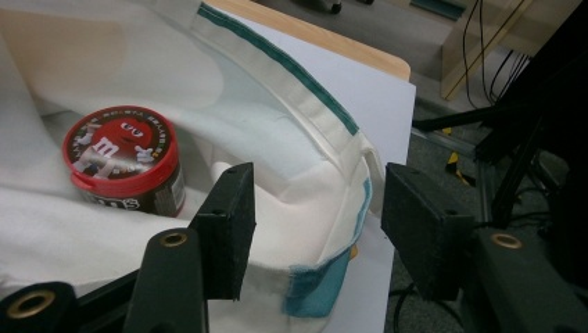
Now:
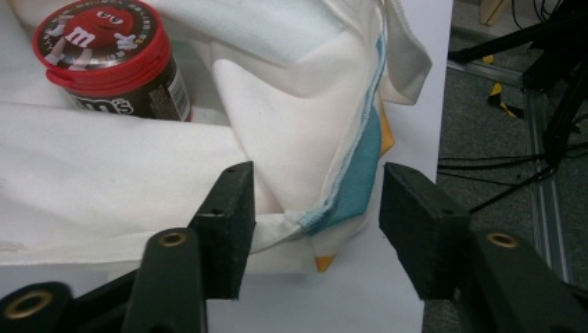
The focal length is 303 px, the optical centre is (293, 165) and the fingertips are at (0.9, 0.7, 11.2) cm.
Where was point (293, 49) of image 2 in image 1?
[287, 170]
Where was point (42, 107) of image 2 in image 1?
[55, 196]
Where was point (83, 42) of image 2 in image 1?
[108, 153]
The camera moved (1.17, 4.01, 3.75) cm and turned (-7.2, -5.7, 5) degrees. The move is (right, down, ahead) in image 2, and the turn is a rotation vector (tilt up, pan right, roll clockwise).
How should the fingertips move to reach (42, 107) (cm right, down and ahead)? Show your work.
Same point in image 1: (55, 196)
Lens distortion: small
Corrected for the turn = (55, 196) rotated by (7.2, 5.7, -5) degrees = (104, 175)
Disparity in y = 175 − 107 = 68 px
Pixels from centre = 175 − 165 = 10 px
Depth = (focal length × move down − pixels from centre × move ahead) / disparity = (303 × 4.01 − 10 × 3.75) / 68 = (1215.03 − 37.5) / 68 = 1177.53 / 68 = 17.3 cm
Right of the camera ≈ -14.5 cm
Down from the camera ≈ -3.4 cm
Offset = (right, down, depth) − fingertips = (-14.5, -3.4, 17.3) − (0.9, 0.7, 11.2) = (-15.4, -4.1, 6.1) cm
Would the fingertips close on that exact spot? no
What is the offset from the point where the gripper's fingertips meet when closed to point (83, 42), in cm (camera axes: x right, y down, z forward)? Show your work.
Same point in image 1: (108, 153)
Lens distortion: small
Corrected for the turn = (108, 153) rotated by (7.2, 5.7, -5) degrees = (144, 130)
Disparity in y = 130 − 42 = 88 px
Pixels from centre = 130 − 165 = -35 px
Depth = (focal length × move down − pixels from centre × move ahead) / disparity = (303 × 4.01 − (-35) × 3.75) / 88 = (1215.03 − (-131.25)) / 88 = 1346.28 / 88 = 15.3 cm
Right of the camera = (x − centre x) × depth / focal length = (83 − 293) × 15.3 / 303 = -10.6 cm
Down from the camera = (y − centre y) × depth / focal length = (42 − 165) × 15.3 / 303 = -6.2 cm
Offset = (right, down, depth) − fingertips = (-10.6, -6.2, 15.3) − (0.9, 0.7, 11.2) = (-11.5, -6.9, 4.1) cm
Would the fingertips close on that exact spot? no
